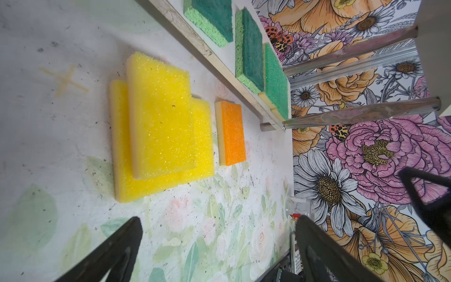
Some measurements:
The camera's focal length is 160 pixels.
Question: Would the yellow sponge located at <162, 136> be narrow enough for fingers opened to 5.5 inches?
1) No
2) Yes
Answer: 2

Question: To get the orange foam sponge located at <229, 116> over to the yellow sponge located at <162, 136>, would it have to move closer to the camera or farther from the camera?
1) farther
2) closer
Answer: 2

